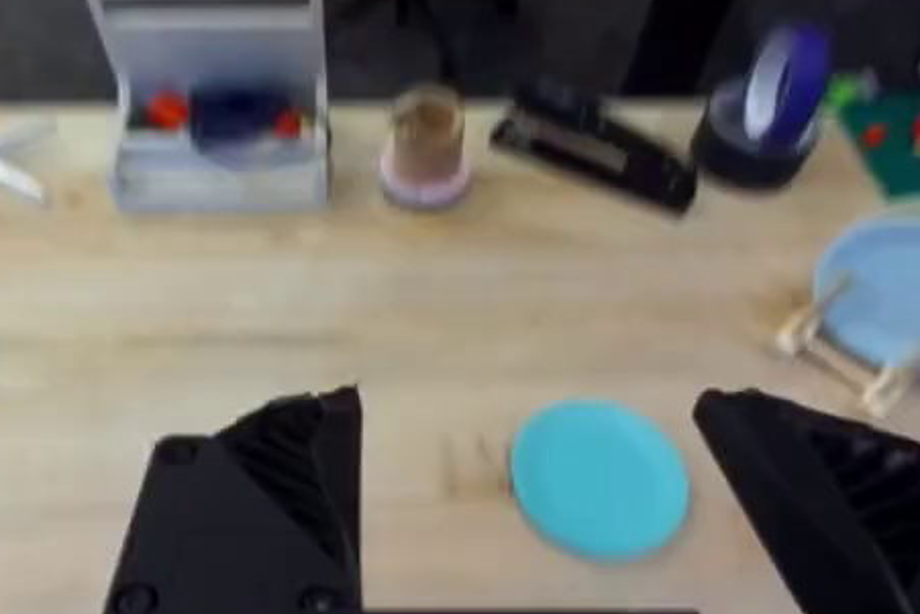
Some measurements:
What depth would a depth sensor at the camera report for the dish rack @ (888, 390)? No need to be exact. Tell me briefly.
It's about 52 centimeters away.
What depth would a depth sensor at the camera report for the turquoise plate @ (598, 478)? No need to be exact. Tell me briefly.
It's about 50 centimeters away.
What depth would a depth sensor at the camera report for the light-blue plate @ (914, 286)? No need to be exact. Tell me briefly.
It's about 49 centimeters away.
